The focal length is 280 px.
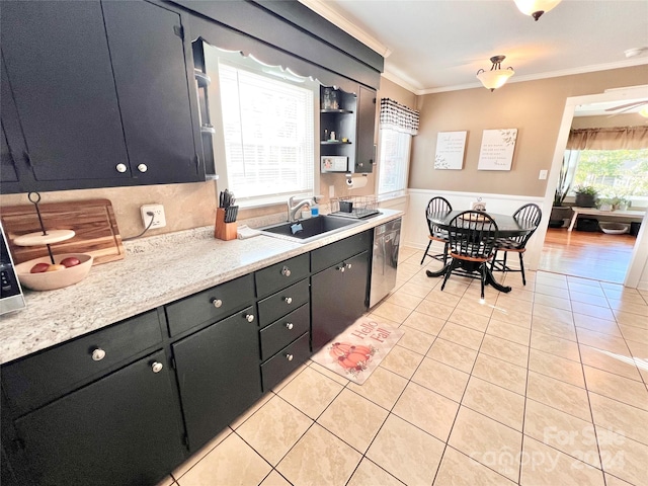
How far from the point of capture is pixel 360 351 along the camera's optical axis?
2.10 metres

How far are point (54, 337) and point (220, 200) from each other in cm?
108

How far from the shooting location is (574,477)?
127 cm

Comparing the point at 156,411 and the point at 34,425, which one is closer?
the point at 34,425

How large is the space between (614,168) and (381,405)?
7.66m

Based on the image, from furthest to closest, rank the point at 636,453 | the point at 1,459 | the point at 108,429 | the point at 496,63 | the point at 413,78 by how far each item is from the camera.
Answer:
the point at 413,78 → the point at 496,63 → the point at 636,453 → the point at 108,429 → the point at 1,459

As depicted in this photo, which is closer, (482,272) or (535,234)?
(482,272)

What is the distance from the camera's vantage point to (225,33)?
4.55 feet

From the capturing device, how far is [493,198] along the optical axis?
3.85m

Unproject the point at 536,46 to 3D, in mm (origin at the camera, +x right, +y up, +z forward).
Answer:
(1917, 1780, 2516)

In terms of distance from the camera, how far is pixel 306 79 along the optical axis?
231 cm

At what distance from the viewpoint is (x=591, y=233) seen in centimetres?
589

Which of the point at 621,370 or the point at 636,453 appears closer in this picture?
the point at 636,453

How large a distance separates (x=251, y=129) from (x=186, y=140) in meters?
0.80

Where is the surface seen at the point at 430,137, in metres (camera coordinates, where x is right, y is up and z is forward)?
(1.60, 1.58, 4.16)

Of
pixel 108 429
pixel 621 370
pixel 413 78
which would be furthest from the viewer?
pixel 413 78

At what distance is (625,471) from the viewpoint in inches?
51.1

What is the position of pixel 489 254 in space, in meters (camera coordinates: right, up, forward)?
(1.73, -0.12, 2.90)

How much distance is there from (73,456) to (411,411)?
1.52 metres

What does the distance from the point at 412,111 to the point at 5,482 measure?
15.1 ft

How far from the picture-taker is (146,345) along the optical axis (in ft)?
3.38

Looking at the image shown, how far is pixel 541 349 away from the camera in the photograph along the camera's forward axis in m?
2.14

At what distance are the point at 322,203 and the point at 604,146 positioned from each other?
259 inches
